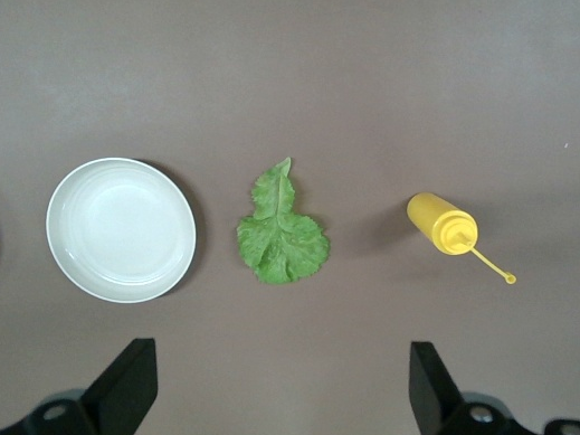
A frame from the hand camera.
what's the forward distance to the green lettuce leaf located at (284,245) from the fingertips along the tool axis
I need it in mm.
412 millimeters.
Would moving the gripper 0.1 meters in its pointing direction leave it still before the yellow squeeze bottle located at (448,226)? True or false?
True.
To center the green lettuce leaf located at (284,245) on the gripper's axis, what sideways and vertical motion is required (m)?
0.027 meters to the left, then 0.057 meters down.
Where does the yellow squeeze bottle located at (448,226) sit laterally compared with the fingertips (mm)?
148 millimeters to the right.
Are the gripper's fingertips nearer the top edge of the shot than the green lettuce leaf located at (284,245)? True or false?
False.
